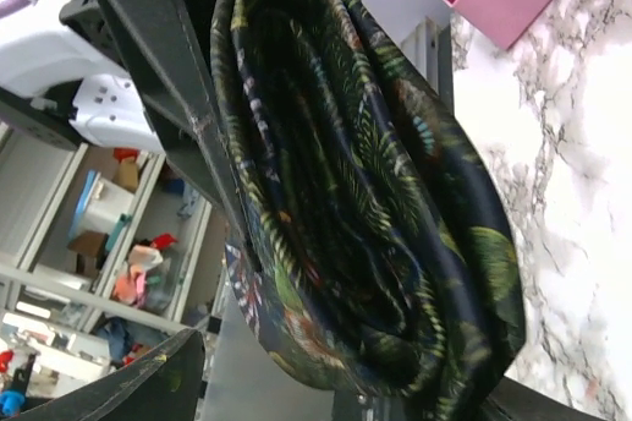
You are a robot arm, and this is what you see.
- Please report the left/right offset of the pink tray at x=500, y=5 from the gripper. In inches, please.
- right: 6.3 in
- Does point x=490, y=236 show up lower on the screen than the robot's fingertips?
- no
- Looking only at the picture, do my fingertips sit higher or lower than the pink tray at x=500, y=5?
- lower
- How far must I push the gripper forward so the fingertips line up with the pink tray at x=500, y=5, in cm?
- roughly 36.0 cm
